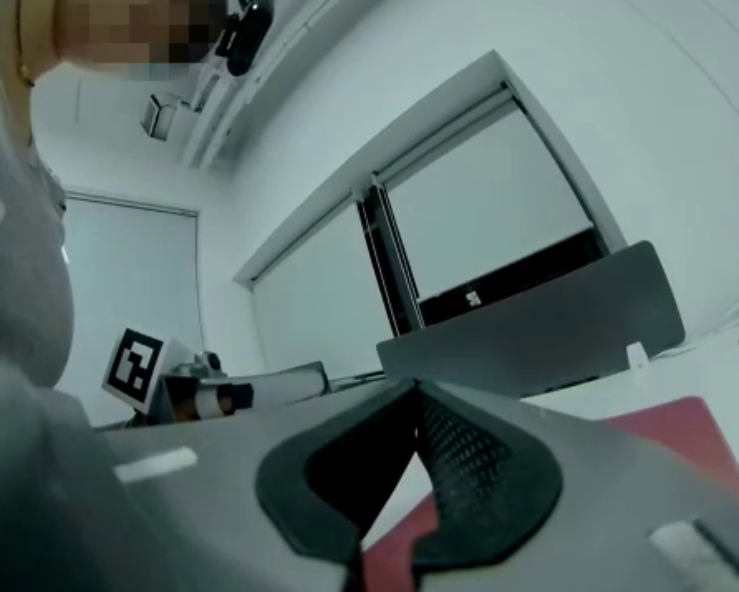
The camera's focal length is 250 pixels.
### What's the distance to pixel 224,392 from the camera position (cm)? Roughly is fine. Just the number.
18

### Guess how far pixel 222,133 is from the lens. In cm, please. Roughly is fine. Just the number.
159

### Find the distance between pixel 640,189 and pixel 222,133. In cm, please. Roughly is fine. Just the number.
238

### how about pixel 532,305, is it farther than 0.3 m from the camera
Yes

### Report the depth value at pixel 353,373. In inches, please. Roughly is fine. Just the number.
47

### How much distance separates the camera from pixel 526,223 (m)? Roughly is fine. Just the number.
0.69

